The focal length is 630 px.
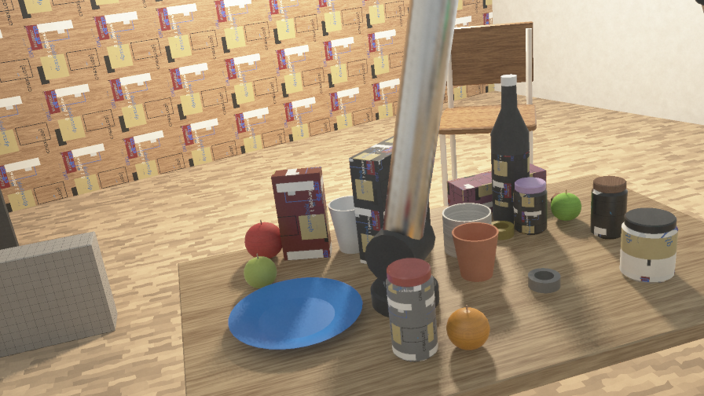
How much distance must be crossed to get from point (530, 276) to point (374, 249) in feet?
0.908

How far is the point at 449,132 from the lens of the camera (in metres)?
2.803

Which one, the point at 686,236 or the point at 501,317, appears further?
the point at 686,236

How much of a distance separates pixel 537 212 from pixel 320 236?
0.424 m

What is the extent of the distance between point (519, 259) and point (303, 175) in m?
0.429

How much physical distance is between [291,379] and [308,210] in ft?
1.298

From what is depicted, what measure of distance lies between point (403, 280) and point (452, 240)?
1.152 feet

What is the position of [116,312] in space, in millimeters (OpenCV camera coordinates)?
(-926, 450, 2465)

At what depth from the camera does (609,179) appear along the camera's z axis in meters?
1.176

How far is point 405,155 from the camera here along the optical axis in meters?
0.913

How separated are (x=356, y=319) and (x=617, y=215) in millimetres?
542

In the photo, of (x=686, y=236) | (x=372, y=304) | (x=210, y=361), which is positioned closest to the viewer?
(x=210, y=361)

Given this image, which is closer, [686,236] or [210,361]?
[210,361]

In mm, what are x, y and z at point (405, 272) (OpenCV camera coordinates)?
(74, 102, 859)

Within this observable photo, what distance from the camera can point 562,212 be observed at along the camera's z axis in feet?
4.129

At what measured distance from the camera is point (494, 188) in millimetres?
1290

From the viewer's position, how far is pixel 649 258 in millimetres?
1002

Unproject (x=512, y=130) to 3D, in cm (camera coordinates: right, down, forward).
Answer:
(31.5, -13.2, 122.7)

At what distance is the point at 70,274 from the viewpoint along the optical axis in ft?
7.366

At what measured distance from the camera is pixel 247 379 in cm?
89.9

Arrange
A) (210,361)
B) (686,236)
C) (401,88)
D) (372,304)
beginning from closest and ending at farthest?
(401,88) → (210,361) → (372,304) → (686,236)

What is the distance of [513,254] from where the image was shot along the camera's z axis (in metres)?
1.168
